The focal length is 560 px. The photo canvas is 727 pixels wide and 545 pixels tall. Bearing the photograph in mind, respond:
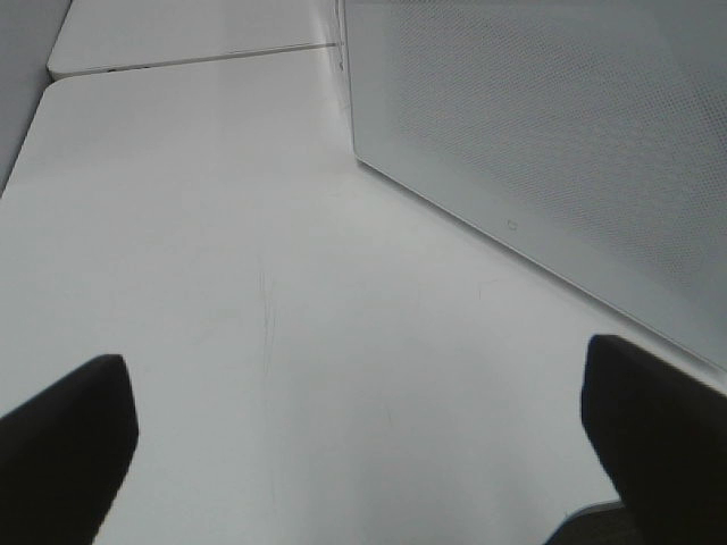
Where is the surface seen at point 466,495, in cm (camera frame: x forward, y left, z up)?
(34.3, -6.4, -15.0)

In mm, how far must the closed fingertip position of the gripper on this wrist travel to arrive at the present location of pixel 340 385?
282

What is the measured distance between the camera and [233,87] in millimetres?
641

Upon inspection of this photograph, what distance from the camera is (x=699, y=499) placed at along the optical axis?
0.281 ft

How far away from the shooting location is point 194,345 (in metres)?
0.425

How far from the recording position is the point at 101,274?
1.563ft

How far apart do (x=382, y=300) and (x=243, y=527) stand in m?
0.183

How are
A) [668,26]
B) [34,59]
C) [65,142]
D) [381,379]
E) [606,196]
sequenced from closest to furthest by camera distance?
1. [668,26]
2. [606,196]
3. [381,379]
4. [65,142]
5. [34,59]

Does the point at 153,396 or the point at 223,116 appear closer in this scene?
the point at 153,396

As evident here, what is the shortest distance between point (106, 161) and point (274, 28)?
28.3cm

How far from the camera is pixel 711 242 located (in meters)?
0.314

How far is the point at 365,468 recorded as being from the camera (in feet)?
1.171

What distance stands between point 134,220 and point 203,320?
0.140 meters

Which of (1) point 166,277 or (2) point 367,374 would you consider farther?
(1) point 166,277

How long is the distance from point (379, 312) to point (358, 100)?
0.181 metres

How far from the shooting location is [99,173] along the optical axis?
561mm

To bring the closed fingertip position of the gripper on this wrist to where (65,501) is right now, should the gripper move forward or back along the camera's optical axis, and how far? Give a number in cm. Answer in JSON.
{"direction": "back", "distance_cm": 2.6}

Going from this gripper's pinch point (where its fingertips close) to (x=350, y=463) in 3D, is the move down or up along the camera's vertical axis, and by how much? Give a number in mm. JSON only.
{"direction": "down", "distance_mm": 106}

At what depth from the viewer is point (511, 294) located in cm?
43.4

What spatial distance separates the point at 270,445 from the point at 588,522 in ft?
0.651

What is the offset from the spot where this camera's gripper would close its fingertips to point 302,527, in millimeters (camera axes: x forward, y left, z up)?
(216, 35, -135)

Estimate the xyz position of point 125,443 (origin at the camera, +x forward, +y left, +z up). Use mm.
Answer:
(116, 48, -40)

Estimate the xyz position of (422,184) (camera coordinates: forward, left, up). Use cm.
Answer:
(48.3, -5.2, 5.5)

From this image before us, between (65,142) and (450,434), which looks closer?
(450,434)

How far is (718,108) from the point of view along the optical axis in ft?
0.876

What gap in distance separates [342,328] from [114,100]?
412 mm

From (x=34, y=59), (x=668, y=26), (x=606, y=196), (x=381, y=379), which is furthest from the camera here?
(x=34, y=59)
